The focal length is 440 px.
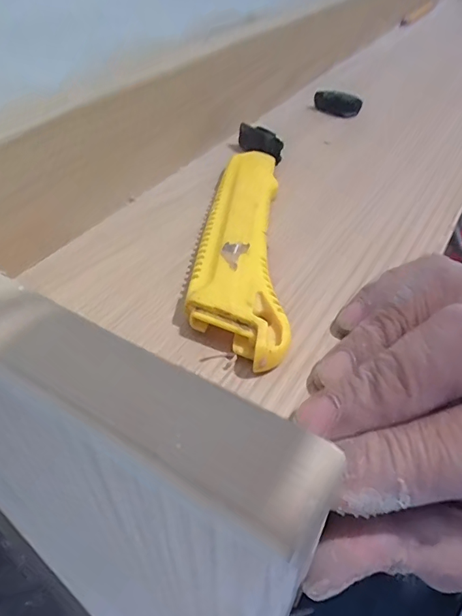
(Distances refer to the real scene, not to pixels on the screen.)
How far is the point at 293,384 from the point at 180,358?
3.8 centimetres

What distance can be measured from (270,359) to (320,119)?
0.750ft

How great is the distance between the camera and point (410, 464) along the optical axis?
0.341ft

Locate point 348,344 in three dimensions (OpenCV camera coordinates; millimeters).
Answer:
(36, 11, 135)

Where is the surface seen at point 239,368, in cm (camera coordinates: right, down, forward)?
(0.3, 1.9, 14.2)

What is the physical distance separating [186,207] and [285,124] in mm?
147

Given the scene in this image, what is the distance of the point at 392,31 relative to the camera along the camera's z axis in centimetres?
49.3

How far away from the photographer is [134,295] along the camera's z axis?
17.0 centimetres

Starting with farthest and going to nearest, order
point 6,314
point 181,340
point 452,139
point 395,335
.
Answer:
point 452,139 → point 181,340 → point 395,335 → point 6,314

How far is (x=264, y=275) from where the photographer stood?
162 millimetres

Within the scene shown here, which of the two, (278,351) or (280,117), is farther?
(280,117)

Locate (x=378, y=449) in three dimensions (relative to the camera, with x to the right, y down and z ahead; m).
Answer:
(0.036, 0.035, 0.108)

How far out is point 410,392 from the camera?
0.111 metres

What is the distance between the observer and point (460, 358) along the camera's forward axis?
107mm

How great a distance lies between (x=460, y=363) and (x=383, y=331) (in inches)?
1.02

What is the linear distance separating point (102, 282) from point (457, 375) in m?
0.127

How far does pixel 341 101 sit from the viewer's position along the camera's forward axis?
291 mm

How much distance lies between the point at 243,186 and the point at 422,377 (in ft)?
0.414

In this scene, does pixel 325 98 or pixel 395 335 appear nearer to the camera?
pixel 395 335

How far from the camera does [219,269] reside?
0.160 metres

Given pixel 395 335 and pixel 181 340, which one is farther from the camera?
pixel 181 340

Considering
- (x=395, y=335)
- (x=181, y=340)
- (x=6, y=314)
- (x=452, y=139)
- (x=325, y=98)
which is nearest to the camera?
(x=6, y=314)

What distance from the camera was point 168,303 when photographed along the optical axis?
0.166m
